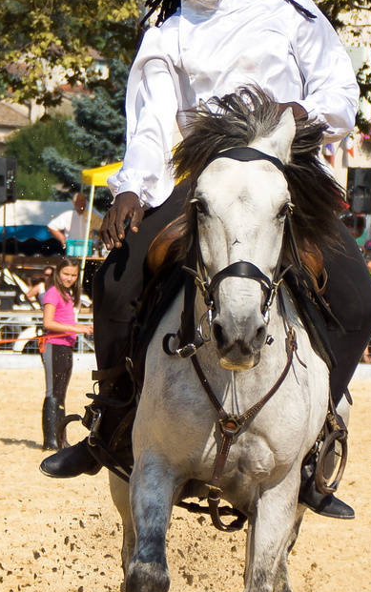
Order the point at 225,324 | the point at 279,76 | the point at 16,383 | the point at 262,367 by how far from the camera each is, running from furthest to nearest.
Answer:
the point at 16,383 > the point at 279,76 > the point at 262,367 > the point at 225,324

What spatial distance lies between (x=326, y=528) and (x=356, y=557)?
821 mm

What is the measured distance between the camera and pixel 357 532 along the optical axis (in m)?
8.33

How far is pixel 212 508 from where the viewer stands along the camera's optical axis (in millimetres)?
4330

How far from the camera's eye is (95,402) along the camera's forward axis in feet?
16.8

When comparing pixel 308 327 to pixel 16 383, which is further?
pixel 16 383

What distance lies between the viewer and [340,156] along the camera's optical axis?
3739 centimetres

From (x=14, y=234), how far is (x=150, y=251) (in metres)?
23.3

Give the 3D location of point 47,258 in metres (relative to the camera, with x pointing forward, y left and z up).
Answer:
(25.00, 3.04, 0.82)

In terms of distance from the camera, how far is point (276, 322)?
13.5ft

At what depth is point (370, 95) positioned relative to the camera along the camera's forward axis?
25.4 metres

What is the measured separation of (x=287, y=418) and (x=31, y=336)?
14.5m

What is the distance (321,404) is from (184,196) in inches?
39.9

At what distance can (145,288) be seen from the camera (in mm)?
4584

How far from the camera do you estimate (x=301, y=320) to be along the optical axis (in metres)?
4.47

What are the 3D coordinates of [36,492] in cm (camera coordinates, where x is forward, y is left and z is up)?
(931, 121, -160)

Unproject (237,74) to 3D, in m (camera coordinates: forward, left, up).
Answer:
(4.66, -0.22, 0.92)

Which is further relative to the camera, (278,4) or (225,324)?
(278,4)

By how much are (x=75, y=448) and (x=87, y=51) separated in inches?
615

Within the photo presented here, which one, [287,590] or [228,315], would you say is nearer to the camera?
[228,315]

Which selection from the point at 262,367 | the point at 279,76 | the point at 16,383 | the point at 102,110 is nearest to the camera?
the point at 262,367

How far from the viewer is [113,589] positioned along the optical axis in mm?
6815

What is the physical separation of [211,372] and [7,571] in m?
3.20
